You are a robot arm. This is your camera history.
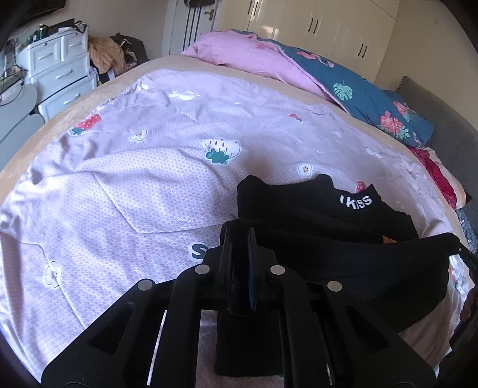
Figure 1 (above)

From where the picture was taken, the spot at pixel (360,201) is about 28.6 centimetres away.
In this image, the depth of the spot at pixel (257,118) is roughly 39.0 centimetres.
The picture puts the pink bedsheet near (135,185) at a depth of 19.9 centimetres.
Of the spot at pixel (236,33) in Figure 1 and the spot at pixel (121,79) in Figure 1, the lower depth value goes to the spot at pixel (121,79) in Figure 1.
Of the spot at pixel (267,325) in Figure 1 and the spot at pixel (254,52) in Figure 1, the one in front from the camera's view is the spot at pixel (267,325) in Figure 1.
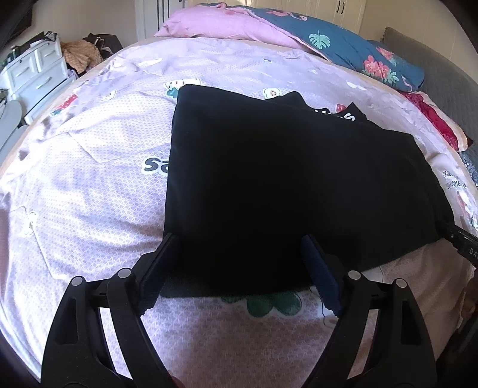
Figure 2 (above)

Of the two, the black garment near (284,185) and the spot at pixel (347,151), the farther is the spot at pixel (347,151).
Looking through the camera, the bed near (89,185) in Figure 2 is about 14.0 centimetres away.
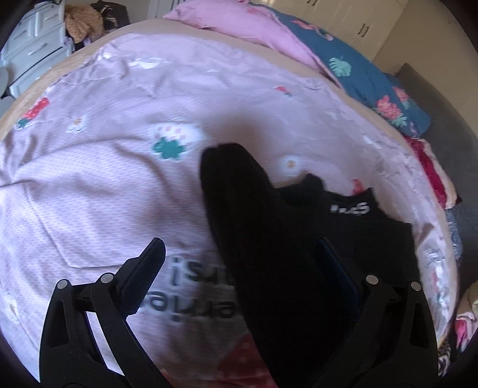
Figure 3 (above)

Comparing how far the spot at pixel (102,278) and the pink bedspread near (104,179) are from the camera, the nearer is the spot at pixel (102,278).
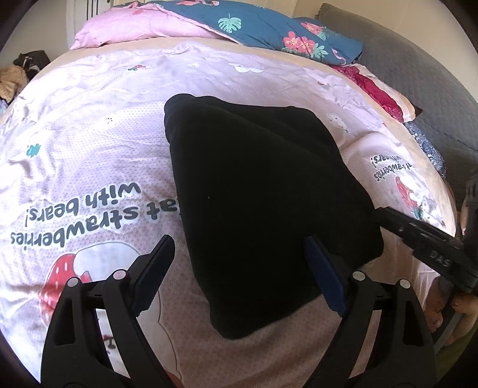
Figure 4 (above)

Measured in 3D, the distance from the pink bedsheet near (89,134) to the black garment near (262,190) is 25.7 centimetres.
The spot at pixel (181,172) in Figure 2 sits 14.2 centimetres from the camera.
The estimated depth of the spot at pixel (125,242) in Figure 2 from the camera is 11.7 centimetres.
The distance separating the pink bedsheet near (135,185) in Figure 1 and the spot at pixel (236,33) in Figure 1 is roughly 128.8 centimetres.
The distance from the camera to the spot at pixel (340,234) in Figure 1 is 20.5 centimetres.
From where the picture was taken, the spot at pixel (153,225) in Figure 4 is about 16.1 centimetres away.
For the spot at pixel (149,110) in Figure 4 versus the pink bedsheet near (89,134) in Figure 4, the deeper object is the spot at pixel (149,110) in Figure 4.
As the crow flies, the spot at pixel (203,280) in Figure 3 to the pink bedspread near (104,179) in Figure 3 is 13.0 centimetres.
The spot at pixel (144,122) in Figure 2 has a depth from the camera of 19.6 centimetres.
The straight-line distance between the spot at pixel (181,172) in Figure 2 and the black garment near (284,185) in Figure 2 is 8.4 centimetres.
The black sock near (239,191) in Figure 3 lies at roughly 15.4 centimetres from the camera.
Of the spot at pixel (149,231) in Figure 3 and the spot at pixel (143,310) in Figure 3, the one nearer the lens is the spot at pixel (143,310) in Figure 3.
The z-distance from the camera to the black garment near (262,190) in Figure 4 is 13.6 centimetres.
